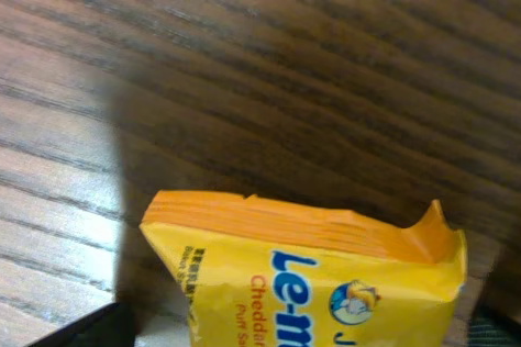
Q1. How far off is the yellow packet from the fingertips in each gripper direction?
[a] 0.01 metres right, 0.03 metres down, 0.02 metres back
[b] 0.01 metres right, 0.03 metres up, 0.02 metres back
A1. b

